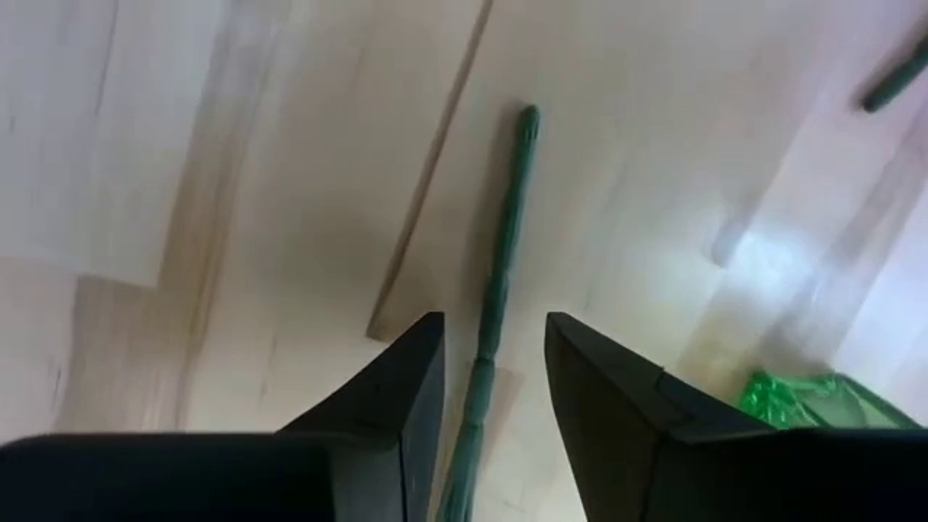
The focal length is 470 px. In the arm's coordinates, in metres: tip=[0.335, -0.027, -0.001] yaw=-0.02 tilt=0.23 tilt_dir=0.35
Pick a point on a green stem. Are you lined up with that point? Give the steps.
Green stem: pixel (495, 290)
Going straight down, the gripper lands at: (498, 325)
Gap right in the picture ≈ -0.001 m
Gap up in the picture ≈ 0.010 m
Picture right, in the arm's axes = (cos(yaw), sin(yaw)) = (cos(-0.02), sin(-0.02)) = (1.000, -0.020)
Picture up, in the arm's axes = (-sin(yaw), cos(yaw)) = (0.020, 1.000)
Move = gap right × picture right + gap up × picture up = -0.001 × (1.000, -0.020) + 0.010 × (0.020, 1.000) = (-0.001, 0.010) m
Target = tip + move = (0.335, -0.027) + (-0.001, 0.010) = (0.334, -0.017) m
Distance to move = √((-0.001)² + 0.010²) = 0.010 m
Lined up (within 0.02 m)? 0.010 < 0.02, so yes
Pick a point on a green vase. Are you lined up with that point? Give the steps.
Green vase: pixel (805, 399)
Going straight down, the gripper lands at: (498, 325)
Gap right in the picture ≈ 0.093 m
Gap up in the picture ≈ -0.029 m
Picture right, in the arm's axes = (cos(yaw), sin(yaw)) = (cos(-0.02), sin(-0.02)) = (1.000, -0.020)
Picture up, in the arm's axes = (-sin(yaw), cos(yaw)) = (0.020, 1.000)
Move = gap right × picture right + gap up × picture up = 0.093 × (1.000, -0.020) + (-0.029) × (0.020, 1.000) = (0.092, -0.031) m
Target = tip + move = (0.335, -0.027) + (0.092, -0.031) = (0.427, -0.058) m
Distance to move = √(0.092² + (-0.031)²) = 0.097 m
Lined up (within 0.02 m)? 0.097 ≥ 0.02, so no
